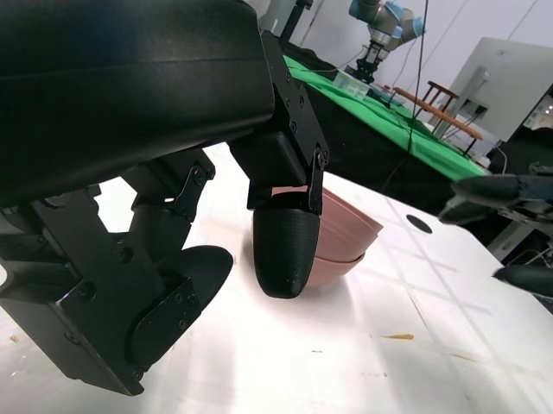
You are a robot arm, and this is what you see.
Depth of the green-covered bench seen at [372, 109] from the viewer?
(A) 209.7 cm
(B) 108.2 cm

B

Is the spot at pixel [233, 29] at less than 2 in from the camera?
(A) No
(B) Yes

A

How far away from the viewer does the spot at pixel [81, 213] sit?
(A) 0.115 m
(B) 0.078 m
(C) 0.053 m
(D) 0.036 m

B

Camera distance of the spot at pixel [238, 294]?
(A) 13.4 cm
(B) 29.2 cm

B

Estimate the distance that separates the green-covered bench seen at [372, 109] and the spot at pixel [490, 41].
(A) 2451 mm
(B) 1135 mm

B

